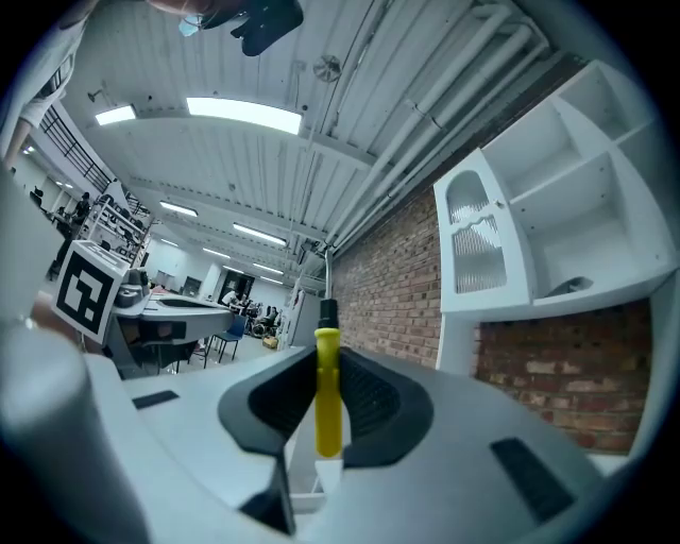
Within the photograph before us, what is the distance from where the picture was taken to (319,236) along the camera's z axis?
3.151 meters

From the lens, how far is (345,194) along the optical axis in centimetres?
217.6

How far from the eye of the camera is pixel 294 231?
3.011 m

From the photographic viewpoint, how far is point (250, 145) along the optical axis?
1586 millimetres

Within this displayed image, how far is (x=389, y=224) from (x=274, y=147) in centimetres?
166.9

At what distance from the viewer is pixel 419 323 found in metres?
0.960

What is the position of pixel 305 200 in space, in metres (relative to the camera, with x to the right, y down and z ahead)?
(-0.466, -1.140, 2.434)

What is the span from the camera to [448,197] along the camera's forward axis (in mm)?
618

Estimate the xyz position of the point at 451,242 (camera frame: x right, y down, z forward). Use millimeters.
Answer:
(459, -113, 549)

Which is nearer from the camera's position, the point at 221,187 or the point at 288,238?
the point at 221,187

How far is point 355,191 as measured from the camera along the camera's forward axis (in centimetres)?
207.9

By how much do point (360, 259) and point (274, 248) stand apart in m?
3.004

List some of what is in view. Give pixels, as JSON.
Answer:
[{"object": "screwdriver", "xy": [327, 394]}]

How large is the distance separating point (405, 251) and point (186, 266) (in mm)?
6919

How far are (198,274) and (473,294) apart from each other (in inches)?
272.96

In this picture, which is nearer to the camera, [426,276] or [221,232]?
[426,276]

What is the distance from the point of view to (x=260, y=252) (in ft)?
14.291
